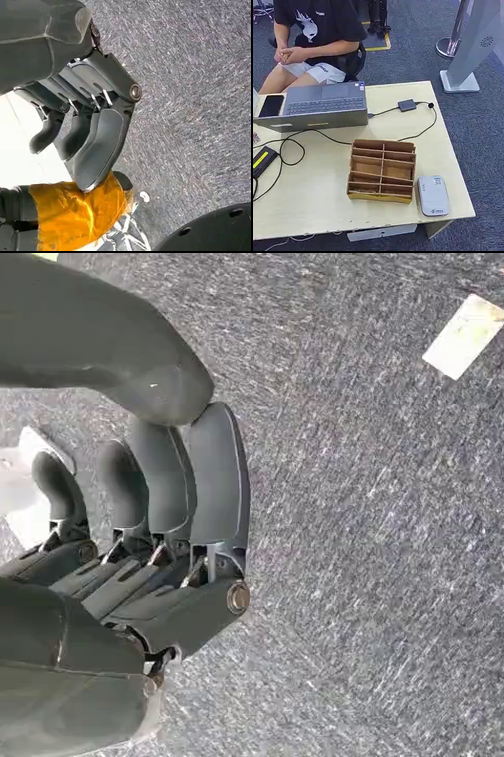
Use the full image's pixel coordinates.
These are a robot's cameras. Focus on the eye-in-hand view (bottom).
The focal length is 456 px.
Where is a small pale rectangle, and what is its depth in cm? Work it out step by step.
Position in the image: (466, 334)
Edges: (448, 323), (483, 349)
Size in the image = √((483 − 448)² + (349 − 323)²) = 44 px
Real size ≈ 5.4 cm
Depth = focal length × real size ÷ size in the image = 456 × 5.4 ÷ 44 = 56.0 cm
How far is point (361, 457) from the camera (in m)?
0.639
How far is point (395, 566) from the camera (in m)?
0.610
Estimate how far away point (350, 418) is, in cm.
64.6
